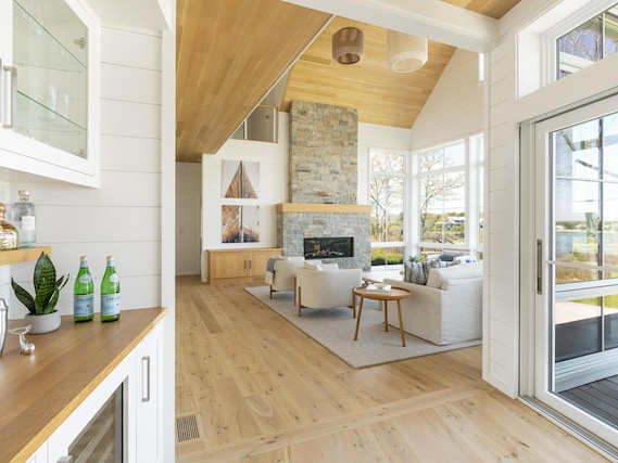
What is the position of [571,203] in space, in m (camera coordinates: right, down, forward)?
(1.73, -0.19, 2.24)

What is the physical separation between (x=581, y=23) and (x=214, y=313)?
190 inches

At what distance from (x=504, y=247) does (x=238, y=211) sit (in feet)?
20.2

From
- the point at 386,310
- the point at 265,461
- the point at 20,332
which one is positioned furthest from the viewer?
the point at 386,310

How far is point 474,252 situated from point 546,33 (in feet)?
18.9

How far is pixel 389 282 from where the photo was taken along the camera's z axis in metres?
4.13

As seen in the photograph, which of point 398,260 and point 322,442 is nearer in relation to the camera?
point 322,442

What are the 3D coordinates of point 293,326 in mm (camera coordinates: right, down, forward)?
(-192, 1197, 4212)

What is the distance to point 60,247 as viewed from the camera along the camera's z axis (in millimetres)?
1477

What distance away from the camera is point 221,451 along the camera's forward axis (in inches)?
73.4

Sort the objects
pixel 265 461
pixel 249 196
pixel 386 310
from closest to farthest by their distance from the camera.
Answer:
1. pixel 265 461
2. pixel 386 310
3. pixel 249 196

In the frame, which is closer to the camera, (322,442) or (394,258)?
(322,442)

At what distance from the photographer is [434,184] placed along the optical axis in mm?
8808

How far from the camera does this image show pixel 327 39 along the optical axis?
22.8ft

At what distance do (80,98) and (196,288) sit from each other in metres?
5.72

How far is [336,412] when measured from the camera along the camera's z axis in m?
2.26

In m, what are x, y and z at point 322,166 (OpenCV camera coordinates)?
(0.32, -1.61, 8.33)

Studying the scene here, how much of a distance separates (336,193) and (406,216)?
227cm

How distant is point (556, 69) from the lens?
7.91ft

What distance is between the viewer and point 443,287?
11.5ft

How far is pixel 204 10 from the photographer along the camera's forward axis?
2.55m

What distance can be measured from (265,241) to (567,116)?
6.61 meters

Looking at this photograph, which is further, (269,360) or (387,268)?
(387,268)
